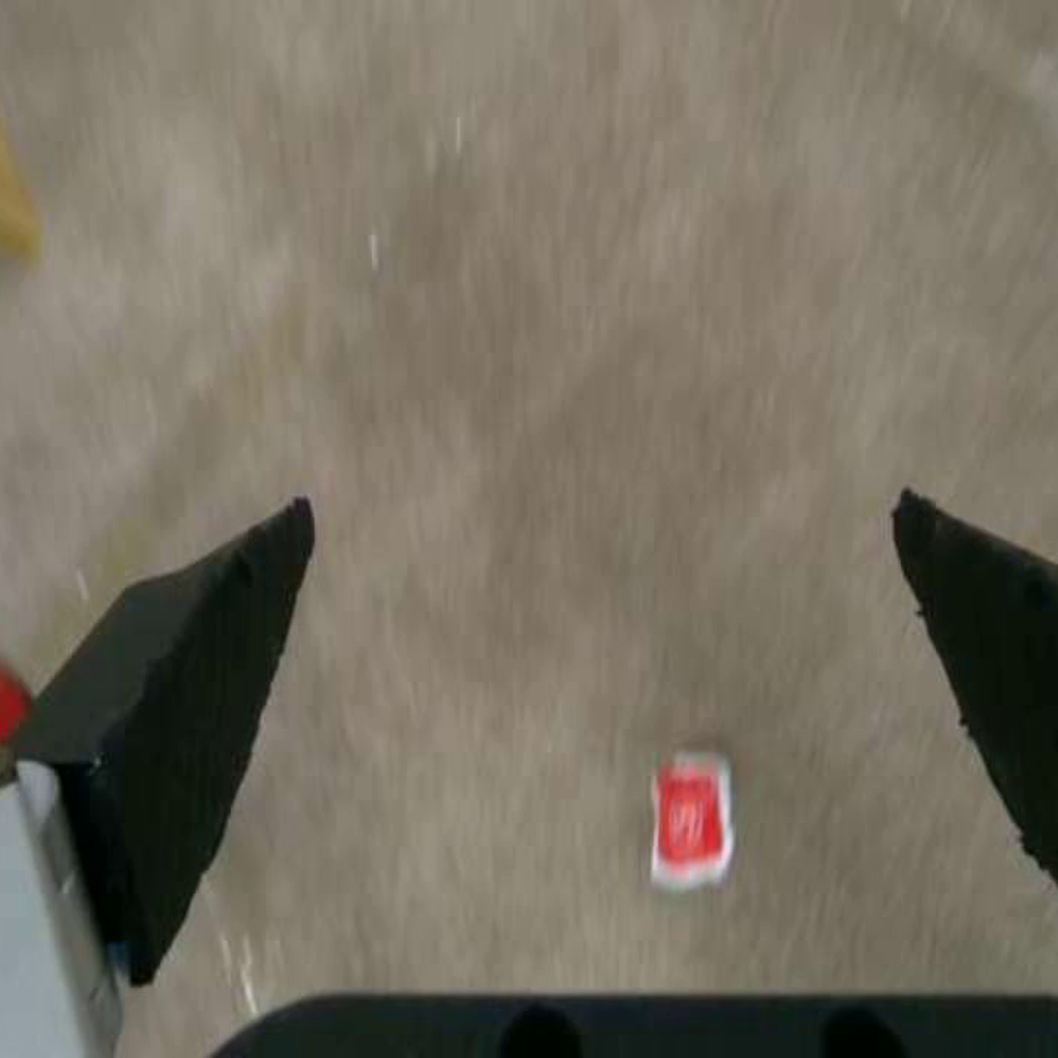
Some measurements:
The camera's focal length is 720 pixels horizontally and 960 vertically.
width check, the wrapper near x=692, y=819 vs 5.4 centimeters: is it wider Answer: No
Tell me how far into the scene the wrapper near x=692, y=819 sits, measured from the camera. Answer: ~37.3 centimeters
